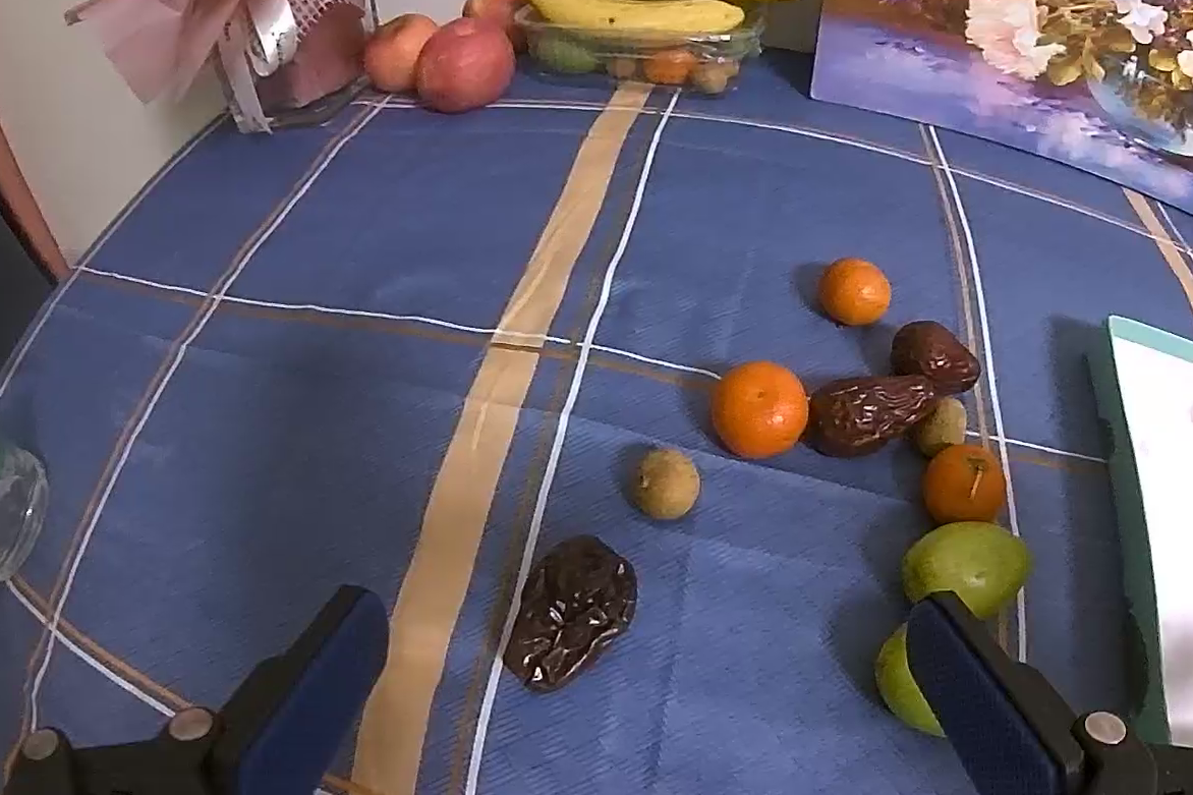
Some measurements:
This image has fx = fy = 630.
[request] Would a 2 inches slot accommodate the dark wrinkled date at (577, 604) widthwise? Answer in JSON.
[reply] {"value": true}
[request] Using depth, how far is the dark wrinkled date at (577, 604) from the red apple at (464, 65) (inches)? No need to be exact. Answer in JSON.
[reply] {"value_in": 15}
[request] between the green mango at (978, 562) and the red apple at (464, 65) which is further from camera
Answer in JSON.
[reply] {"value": "red apple"}
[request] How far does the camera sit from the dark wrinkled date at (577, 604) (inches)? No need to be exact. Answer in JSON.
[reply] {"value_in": 8}
